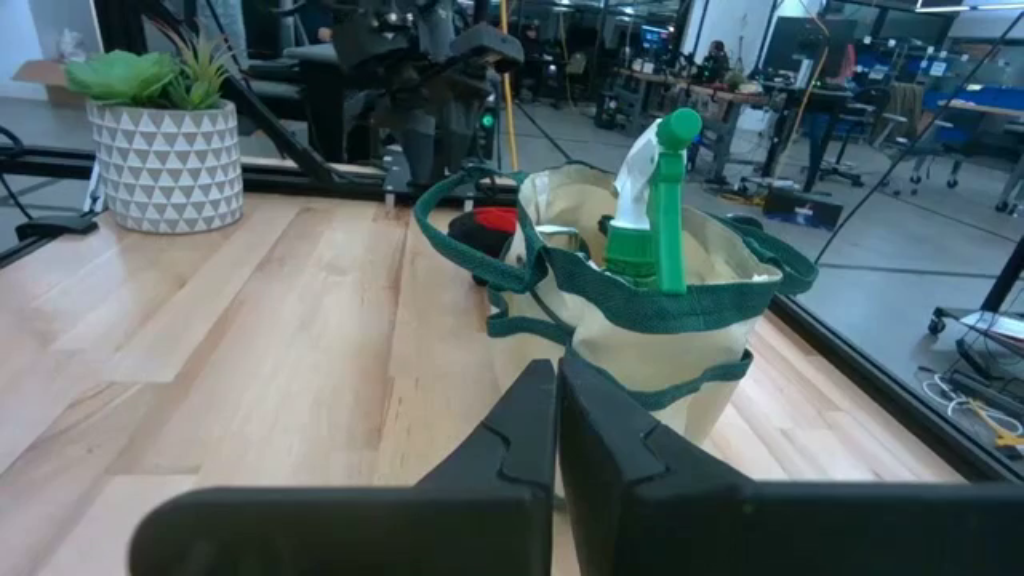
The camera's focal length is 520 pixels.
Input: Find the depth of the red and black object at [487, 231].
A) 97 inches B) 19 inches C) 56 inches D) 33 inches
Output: B
